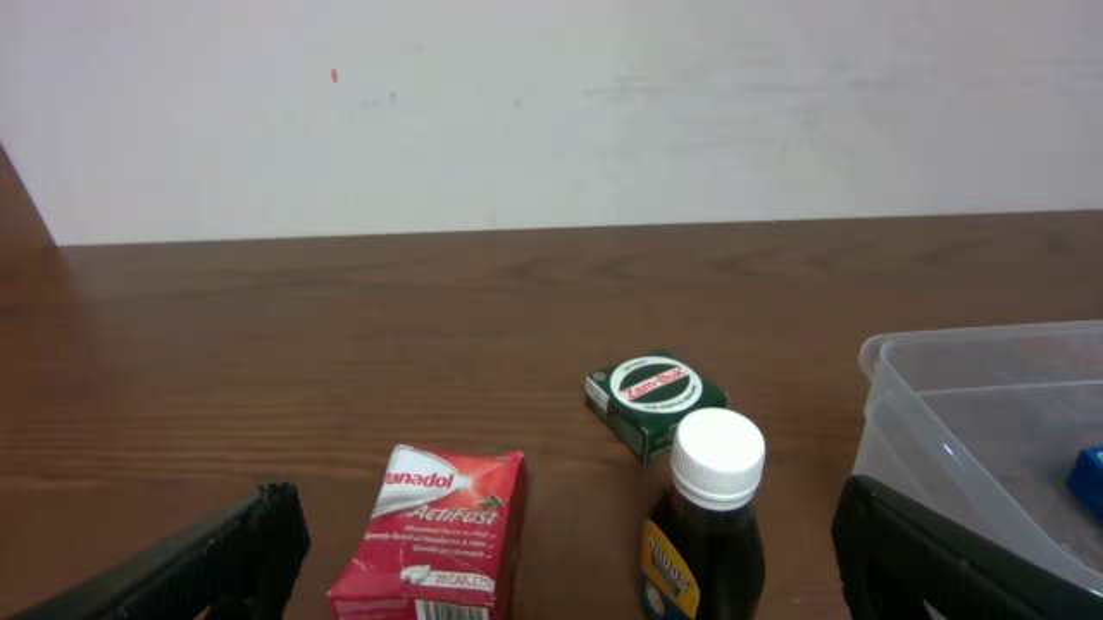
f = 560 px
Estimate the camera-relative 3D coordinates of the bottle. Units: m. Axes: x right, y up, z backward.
[0.052, -0.089, -0.198]
